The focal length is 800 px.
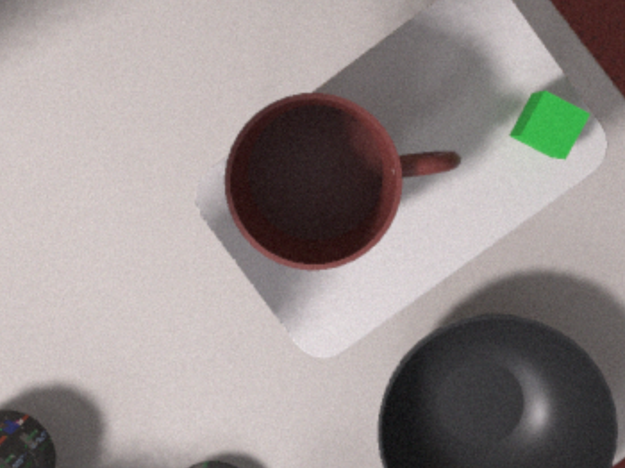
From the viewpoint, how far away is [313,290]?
0.511 m

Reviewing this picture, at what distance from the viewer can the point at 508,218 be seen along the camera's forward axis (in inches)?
19.80

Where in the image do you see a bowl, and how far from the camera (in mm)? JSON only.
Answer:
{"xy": [497, 431], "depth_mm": 717}

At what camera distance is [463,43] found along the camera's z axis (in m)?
0.490

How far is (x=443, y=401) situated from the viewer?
715 mm

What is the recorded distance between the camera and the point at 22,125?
0.694 m

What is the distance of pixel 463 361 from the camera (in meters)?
0.709

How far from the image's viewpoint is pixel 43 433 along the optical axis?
2.349ft

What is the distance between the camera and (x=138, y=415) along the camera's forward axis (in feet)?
2.380

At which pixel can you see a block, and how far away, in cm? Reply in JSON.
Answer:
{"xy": [549, 124], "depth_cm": 46.5}
